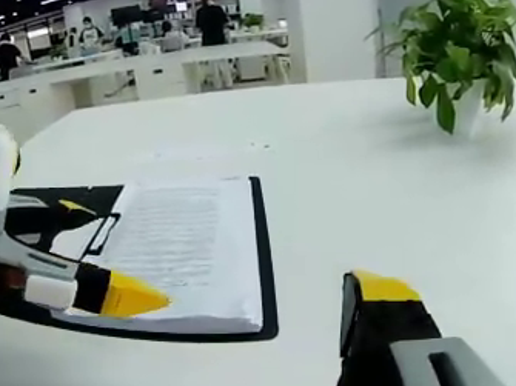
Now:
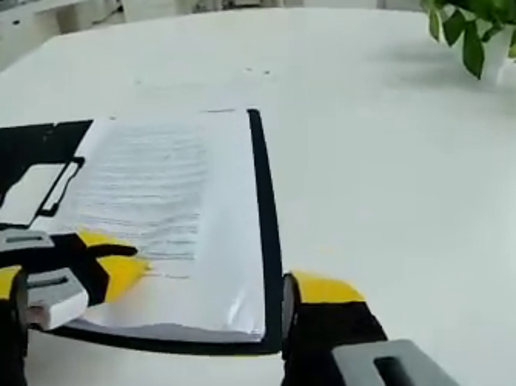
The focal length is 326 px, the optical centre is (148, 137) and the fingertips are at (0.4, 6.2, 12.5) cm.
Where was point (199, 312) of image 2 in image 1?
[215, 311]
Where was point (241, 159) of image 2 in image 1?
[244, 213]
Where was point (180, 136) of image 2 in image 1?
[196, 195]
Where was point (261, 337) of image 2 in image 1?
[260, 328]
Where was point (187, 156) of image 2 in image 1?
[202, 211]
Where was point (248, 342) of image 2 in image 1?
[250, 332]
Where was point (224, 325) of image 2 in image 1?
[236, 314]
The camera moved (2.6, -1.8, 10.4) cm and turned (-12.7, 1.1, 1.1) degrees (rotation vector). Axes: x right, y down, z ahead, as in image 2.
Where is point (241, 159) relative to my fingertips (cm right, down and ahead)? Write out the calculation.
In image 1: (244, 213)
Lens distortion: too large to triangulate
Estimated depth ≈ 32.4 cm
Right of the camera ≈ 9.5 cm
Down from the camera ≈ 2.2 cm
Offset = (right, down, depth) - fingertips = (9.5, 2.2, 32.4) - (0.4, 6.2, 12.5) = (9.1, -4.0, 19.9) cm
Between the fingers? no
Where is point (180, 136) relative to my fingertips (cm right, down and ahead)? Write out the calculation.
In image 1: (196, 195)
Lens distortion: too large to triangulate
Estimated depth ≈ 38.0 cm
Right of the camera = (x - centre x) * depth / focal length = (180 - 148) * 38.0 / 326 = 3.7 cm
Down from the camera = (y - centre y) * depth / focal length = (136 - 137) * 38.0 / 326 = -0.1 cm
Offset = (right, down, depth) - fingertips = (3.7, -0.1, 38.0) - (0.4, 6.2, 12.5) = (3.3, -6.3, 25.5) cm
Between the fingers? no
